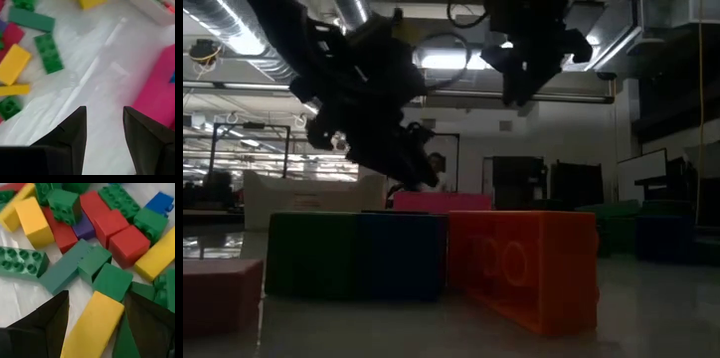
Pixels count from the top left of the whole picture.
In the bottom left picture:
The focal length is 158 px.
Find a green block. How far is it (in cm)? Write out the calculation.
Position in the image: (113, 281)
Edges: (97, 275), (128, 289)
Apparent size = sqrt((128 - 97)^2 + (289 - 275)^2) = 34 px
Real size ≈ 3.0 cm
Distance = focal length * real size / apparent size = 158 * 3.0 / 34 = 13.9 cm
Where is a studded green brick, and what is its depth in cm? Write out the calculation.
Position in the image: (17, 263)
Edges: (16, 277), (20, 248)
Apparent size = sqrt((20 - 16)^2 + (277 - 248)^2) = 29 px
Real size ≈ 3.4 cm
Distance = focal length * real size / apparent size = 158 * 3.4 / 29 = 18.5 cm
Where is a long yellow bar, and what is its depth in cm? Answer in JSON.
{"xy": [92, 324], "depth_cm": 13.1}
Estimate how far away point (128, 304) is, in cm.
9.6
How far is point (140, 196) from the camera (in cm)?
22.9
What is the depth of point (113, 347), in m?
0.142
